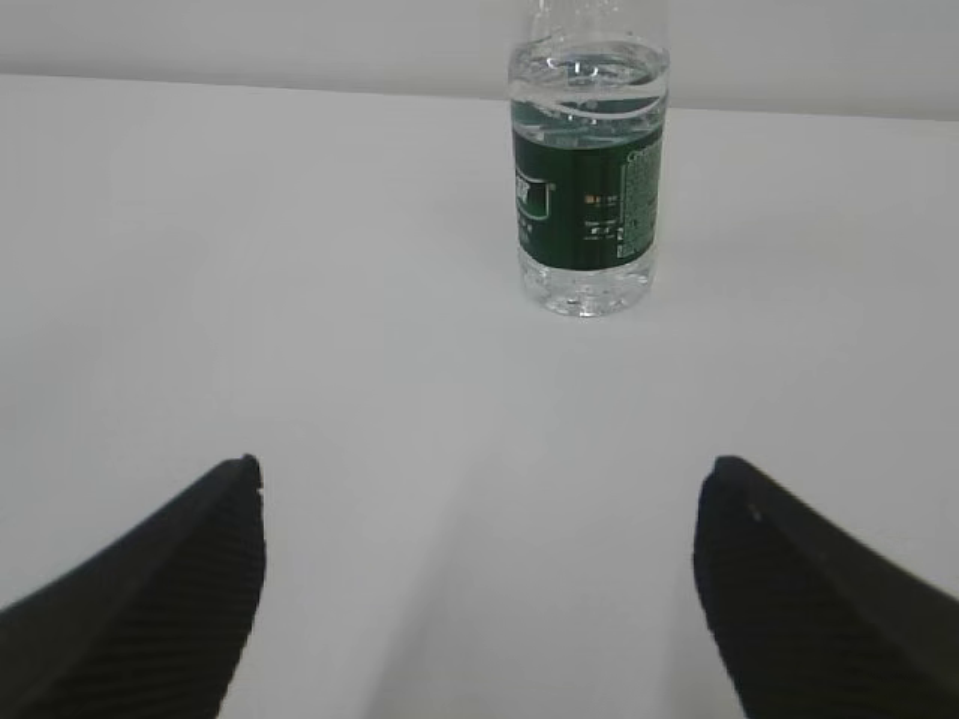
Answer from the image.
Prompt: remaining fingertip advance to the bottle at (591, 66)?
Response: 6.9 in

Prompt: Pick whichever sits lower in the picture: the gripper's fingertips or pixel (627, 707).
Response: pixel (627, 707)

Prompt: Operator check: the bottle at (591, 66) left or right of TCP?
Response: right

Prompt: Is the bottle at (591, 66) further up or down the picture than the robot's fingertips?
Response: up

